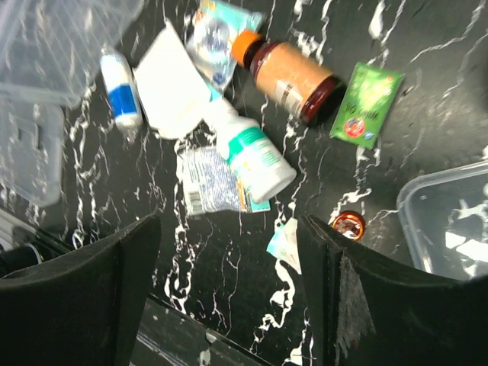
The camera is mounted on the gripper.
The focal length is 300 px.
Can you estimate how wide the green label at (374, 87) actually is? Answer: About 3.3 centimetres, judging by the image.
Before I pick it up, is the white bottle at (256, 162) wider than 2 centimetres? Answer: Yes.
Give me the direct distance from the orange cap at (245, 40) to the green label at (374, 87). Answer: 11.2 centimetres or so.
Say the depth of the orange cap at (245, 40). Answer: It's roughly 25.1 centimetres from the lens.
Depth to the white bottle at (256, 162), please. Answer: I'd estimate 24.9 centimetres.
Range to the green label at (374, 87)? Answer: 21.8 centimetres from the camera.
